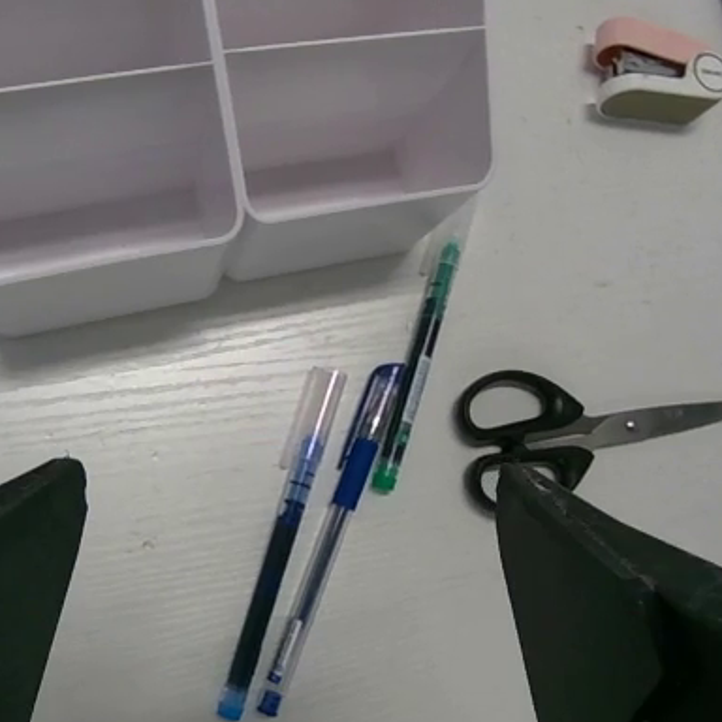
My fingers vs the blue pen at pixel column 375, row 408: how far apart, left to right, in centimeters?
right: 3.0 cm
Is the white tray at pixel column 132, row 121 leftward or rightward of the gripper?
left
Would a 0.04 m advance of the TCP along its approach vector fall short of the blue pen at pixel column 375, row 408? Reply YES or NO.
YES
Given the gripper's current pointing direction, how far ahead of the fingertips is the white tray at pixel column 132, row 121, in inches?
5.3 in
